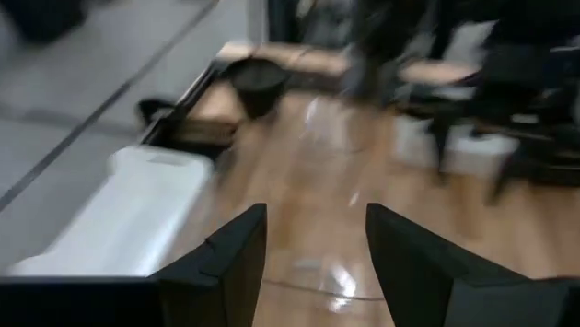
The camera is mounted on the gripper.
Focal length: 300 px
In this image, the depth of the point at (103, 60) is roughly 2.560 m.
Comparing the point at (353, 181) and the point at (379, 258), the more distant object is the point at (353, 181).
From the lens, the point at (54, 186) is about 1.612 m away.
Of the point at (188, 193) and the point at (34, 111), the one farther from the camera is the point at (34, 111).
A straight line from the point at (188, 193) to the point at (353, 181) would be 0.271 m long.
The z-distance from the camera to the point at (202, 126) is 0.546 m.
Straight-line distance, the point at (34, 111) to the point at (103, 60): 0.743 m.
